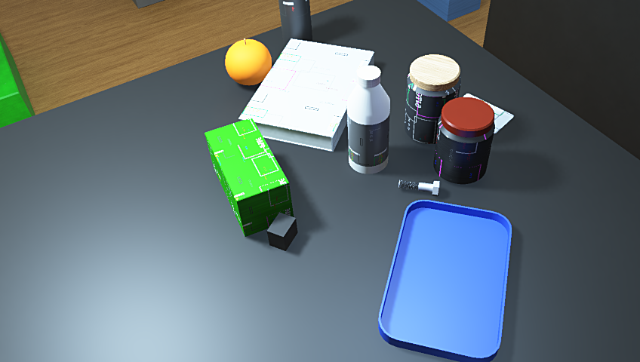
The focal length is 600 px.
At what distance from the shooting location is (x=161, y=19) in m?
2.349

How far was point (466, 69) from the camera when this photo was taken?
39.92 inches

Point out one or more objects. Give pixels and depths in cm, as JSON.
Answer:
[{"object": "box", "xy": [249, 175], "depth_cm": 77.1}, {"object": "jar", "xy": [429, 95], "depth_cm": 82.4}, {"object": "block", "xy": [282, 231], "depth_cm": 76.0}, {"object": "tray", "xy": [447, 282], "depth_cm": 72.7}]

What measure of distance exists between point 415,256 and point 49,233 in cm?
49.2

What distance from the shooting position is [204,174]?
87.9cm

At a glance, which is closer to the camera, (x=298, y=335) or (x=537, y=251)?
(x=298, y=335)

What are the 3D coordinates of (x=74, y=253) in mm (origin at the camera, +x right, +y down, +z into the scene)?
(-324, 95, 794)

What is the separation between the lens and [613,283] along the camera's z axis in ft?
2.349

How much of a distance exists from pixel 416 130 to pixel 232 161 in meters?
0.275

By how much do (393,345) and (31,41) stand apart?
2.132 meters

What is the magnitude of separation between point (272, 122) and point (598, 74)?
0.721 meters

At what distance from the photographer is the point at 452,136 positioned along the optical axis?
0.780 meters

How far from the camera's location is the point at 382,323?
69.4cm

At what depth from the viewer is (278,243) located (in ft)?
2.533

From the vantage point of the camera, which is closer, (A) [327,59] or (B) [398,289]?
(B) [398,289]

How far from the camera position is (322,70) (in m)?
0.986

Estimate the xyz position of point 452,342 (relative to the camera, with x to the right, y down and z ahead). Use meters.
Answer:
(0.148, 0.180, 0.673)
